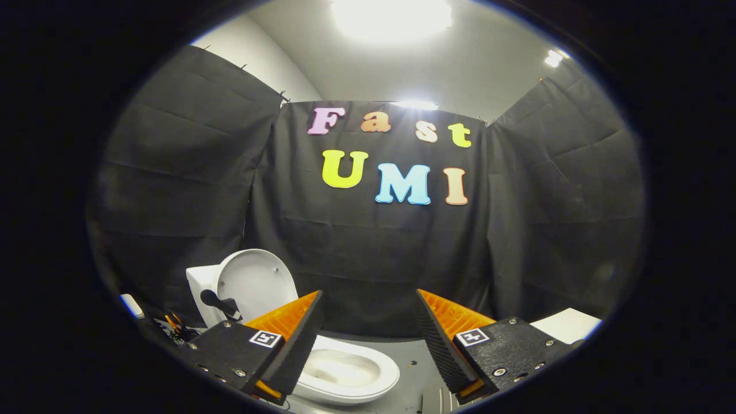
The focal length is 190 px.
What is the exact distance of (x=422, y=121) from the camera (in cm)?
138.9

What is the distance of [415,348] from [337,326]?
0.52m

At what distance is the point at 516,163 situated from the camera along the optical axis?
91.1cm

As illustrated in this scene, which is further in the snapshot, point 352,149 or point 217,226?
point 352,149

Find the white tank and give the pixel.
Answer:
(200, 287)

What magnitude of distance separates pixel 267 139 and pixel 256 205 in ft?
2.20

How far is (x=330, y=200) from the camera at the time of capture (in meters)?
1.19

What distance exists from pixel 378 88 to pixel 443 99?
1.15 meters

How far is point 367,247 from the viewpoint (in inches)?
43.91

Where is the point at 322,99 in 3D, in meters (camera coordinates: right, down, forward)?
(-1.026, -2.656, 3.026)

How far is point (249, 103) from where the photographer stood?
1.01 m

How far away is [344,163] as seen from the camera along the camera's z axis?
1.27 metres

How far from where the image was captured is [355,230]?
1.14 metres

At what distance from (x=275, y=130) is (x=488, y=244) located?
188.5 centimetres

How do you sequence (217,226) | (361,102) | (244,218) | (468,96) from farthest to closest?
1. (468,96)
2. (361,102)
3. (244,218)
4. (217,226)

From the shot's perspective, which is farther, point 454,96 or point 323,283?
point 454,96

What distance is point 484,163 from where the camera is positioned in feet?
4.05

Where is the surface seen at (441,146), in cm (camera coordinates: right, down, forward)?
(53.3, -61.4, 132.0)
